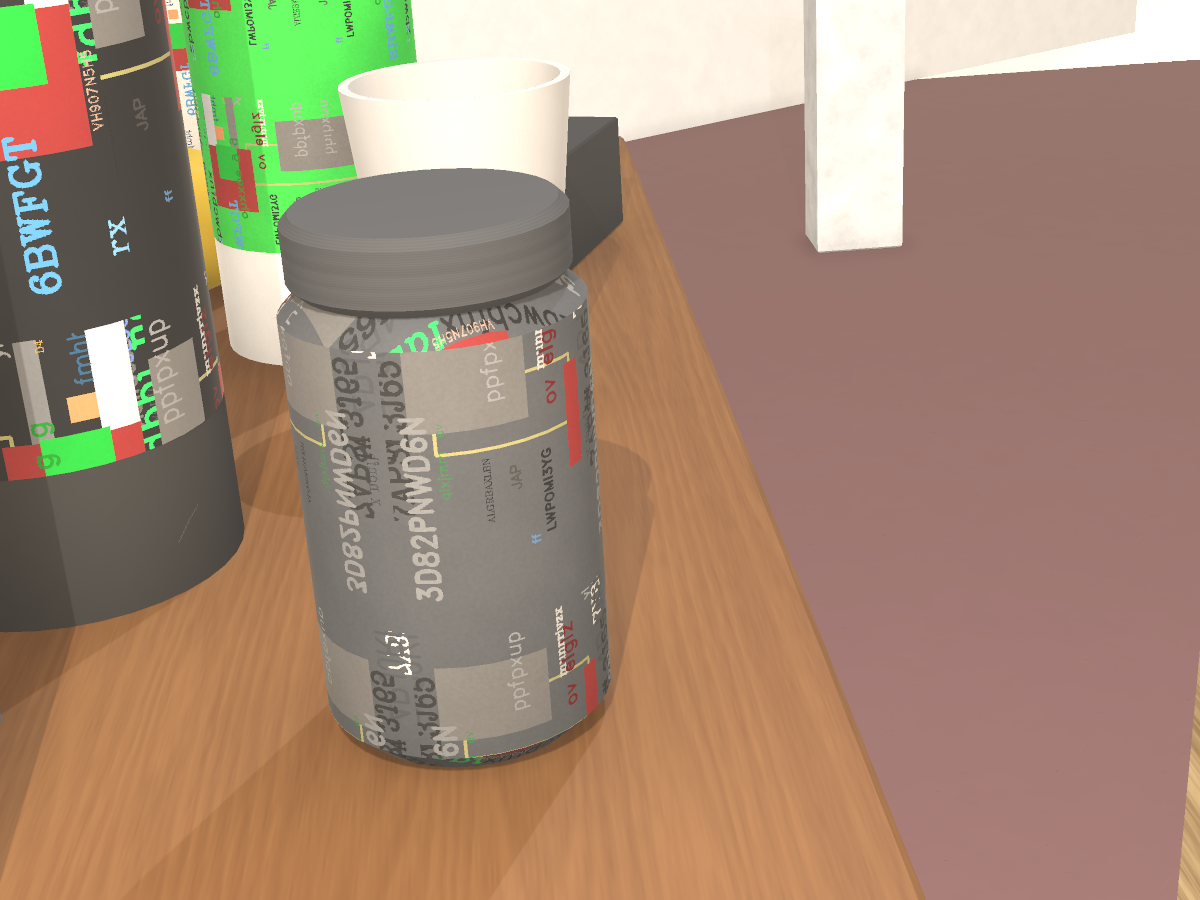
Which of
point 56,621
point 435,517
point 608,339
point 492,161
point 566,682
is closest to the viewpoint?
point 435,517

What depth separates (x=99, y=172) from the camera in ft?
1.264

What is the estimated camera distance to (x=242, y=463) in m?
0.505

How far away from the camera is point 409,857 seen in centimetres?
32.2

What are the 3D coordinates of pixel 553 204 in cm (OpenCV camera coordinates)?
(-0.9, -4.6, 32.1)

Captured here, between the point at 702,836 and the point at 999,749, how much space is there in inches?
60.65

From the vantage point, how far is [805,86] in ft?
11.408

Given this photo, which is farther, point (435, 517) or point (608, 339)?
point (608, 339)

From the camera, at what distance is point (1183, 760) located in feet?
5.753

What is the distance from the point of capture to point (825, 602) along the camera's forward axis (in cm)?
211.0

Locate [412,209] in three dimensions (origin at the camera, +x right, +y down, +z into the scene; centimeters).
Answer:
(-3.5, -4.6, 32.3)

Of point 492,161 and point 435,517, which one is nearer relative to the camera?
point 435,517

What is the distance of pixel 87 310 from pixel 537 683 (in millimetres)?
141

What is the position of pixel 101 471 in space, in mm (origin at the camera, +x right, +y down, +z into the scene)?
(-119, 5, 405)

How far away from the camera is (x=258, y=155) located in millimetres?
555

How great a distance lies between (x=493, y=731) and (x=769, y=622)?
0.281 feet

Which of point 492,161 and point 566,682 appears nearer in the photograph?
point 566,682

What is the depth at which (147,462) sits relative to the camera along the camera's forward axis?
413 millimetres

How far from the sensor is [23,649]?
407 millimetres

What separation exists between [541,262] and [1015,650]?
175.3 cm

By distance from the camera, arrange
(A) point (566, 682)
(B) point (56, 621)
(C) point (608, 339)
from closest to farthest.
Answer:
(A) point (566, 682), (B) point (56, 621), (C) point (608, 339)

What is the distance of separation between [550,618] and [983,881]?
4.453 ft

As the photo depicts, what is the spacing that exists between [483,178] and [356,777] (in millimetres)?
124
